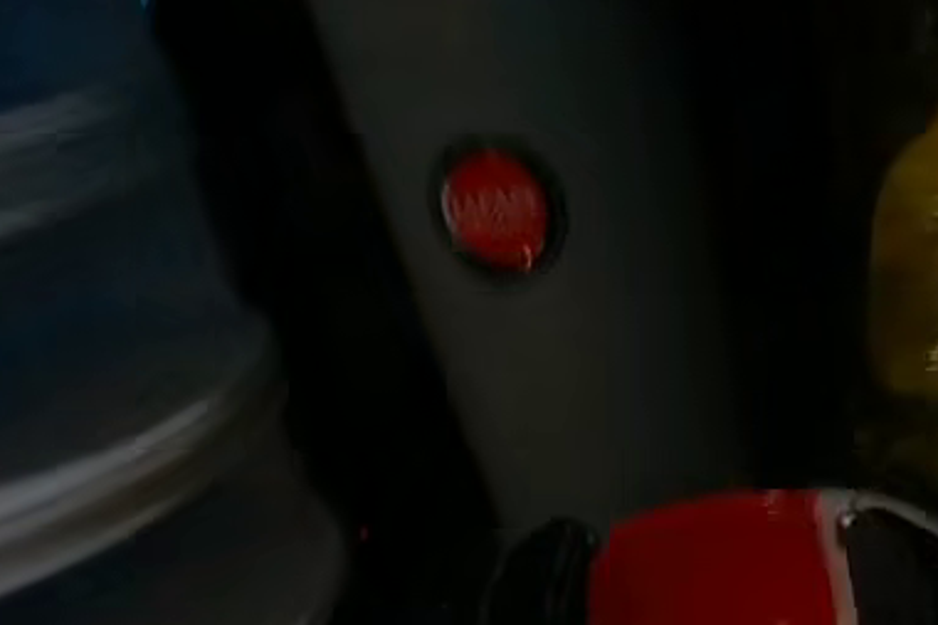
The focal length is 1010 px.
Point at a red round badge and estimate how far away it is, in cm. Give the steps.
Position in the image: (497, 211)
Endpoints: (497, 146), (497, 270)
Span in the image = 270 - 146 = 124 px
Physical span ≈ 4.1 cm
Distance from the camera = focal length · physical span / span in the image = 1010 · 4.1 / 124 = 33.4 cm
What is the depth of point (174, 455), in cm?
33.4
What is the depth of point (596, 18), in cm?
31.1
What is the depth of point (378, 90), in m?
0.33
